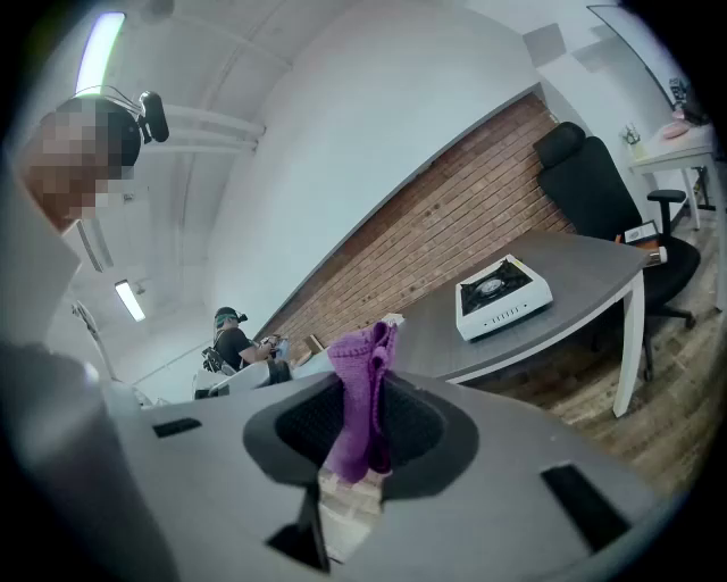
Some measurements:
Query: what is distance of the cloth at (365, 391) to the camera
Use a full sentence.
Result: The distance from the camera to the cloth at (365, 391) comes out to 9.1 centimetres.
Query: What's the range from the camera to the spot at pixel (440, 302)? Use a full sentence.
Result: Seen from the camera, the spot at pixel (440, 302) lies at a depth of 88.0 centimetres.
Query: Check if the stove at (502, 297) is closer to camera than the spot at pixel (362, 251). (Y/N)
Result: Y.
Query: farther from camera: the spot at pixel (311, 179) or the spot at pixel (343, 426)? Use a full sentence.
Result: Of the spot at pixel (311, 179) and the spot at pixel (343, 426), the one with the larger depth is the spot at pixel (311, 179).
